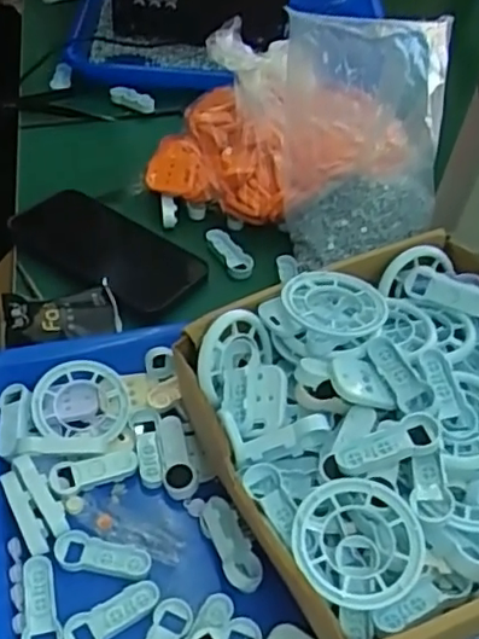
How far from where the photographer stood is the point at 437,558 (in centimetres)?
32.1

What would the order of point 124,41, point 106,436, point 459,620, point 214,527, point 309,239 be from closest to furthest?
point 459,620 → point 214,527 → point 106,436 → point 309,239 → point 124,41

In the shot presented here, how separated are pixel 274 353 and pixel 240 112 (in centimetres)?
24.6

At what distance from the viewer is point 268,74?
52.7cm

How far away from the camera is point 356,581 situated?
0.308 m

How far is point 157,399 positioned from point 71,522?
0.091m

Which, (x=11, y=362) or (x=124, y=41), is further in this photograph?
(x=124, y=41)

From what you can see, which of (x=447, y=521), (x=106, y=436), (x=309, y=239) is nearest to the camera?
(x=447, y=521)

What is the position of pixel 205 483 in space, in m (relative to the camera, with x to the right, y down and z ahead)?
(-0.019, 0.094, 0.407)

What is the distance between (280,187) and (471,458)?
25.7 centimetres

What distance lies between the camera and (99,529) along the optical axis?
383 millimetres

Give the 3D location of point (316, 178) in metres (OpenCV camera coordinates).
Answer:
(0.056, -0.102, 0.521)

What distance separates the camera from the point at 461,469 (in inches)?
13.59

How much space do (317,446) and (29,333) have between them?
0.199 metres

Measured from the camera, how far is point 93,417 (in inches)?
16.77

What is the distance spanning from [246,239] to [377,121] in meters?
0.130

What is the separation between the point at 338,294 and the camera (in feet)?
1.314

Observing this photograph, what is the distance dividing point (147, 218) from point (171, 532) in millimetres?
257

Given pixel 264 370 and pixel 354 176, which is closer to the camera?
pixel 264 370

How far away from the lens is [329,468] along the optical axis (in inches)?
13.43

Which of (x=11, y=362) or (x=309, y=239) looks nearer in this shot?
(x=11, y=362)

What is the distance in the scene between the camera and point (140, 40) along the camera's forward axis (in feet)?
2.384

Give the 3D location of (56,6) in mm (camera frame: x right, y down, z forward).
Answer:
(-206, -350, 797)
